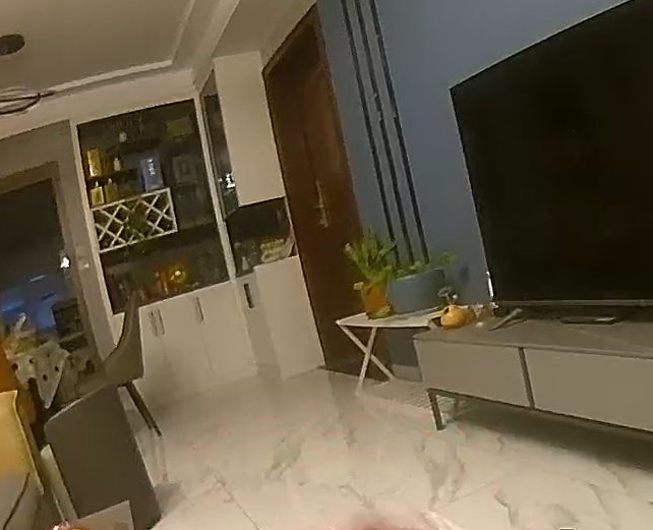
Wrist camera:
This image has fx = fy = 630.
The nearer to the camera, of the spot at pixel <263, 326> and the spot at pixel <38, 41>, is the spot at pixel <38, 41>.
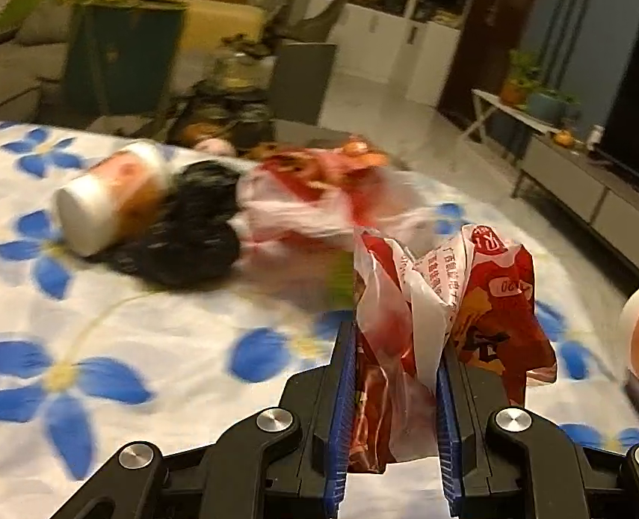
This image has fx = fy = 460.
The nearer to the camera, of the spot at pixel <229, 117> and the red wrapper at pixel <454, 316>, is the red wrapper at pixel <454, 316>.
